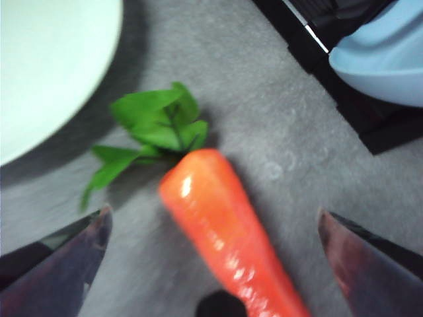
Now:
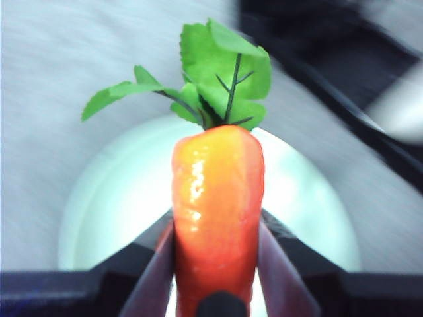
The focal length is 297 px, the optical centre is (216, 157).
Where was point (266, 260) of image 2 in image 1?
moved
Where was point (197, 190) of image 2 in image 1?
moved
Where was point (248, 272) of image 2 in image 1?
moved
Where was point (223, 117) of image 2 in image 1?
moved
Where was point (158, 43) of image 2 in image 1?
out of view
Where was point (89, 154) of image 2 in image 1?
out of view
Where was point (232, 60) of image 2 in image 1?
moved
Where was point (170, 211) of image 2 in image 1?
moved
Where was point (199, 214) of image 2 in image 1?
moved
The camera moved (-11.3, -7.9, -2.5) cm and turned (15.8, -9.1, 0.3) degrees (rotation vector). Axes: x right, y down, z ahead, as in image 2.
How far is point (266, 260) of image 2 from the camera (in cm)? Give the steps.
Match in image 1: it moved, so can't triangulate
Estimated depth ≈ 11.4 cm
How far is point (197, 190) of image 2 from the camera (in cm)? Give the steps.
Match in image 1: it moved, so can't triangulate
Estimated depth ≈ 10.9 cm
